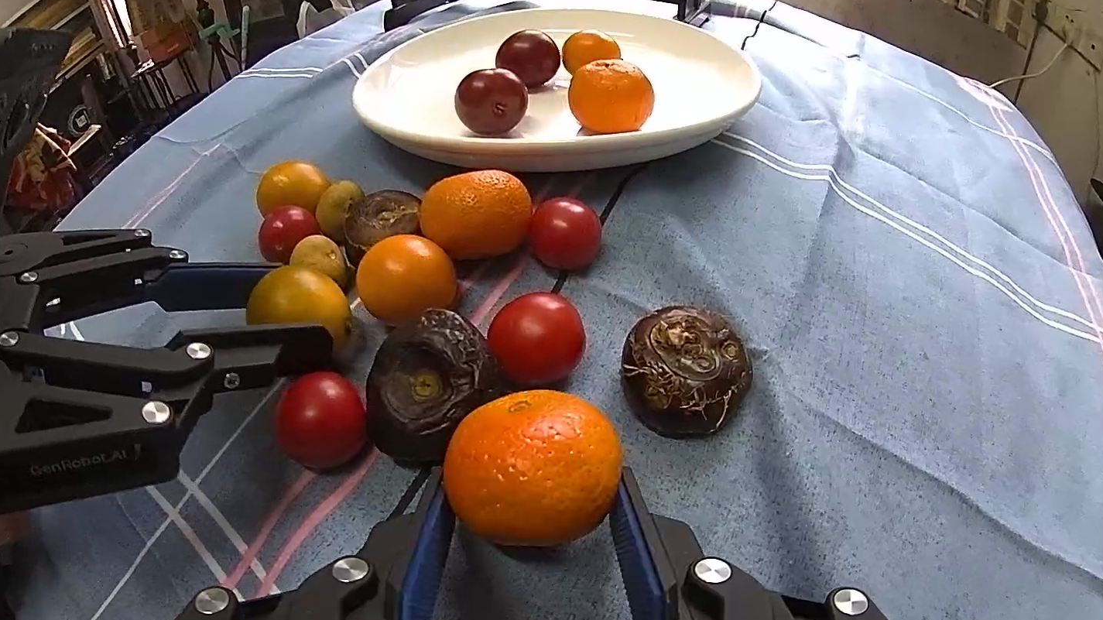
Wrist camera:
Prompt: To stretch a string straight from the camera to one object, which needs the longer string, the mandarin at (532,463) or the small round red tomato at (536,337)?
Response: the small round red tomato

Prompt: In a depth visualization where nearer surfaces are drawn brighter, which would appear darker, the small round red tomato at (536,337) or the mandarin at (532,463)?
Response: the small round red tomato

